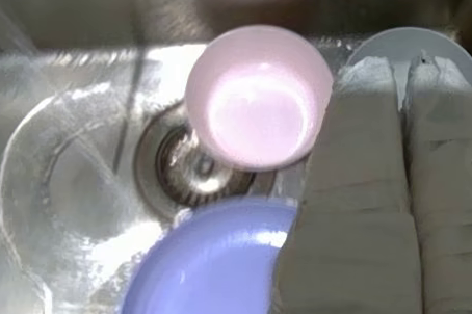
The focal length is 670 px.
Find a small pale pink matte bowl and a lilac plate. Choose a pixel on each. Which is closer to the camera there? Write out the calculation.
Small pale pink matte bowl: at (262, 79), depth: about 58.5 cm
Lilac plate: at (198, 295), depth: about 51.6 cm
Depths: 51.6 < 58.5
Closer to the camera: lilac plate
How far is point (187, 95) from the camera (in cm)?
56.3
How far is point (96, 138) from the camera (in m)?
0.569
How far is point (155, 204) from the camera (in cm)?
55.0
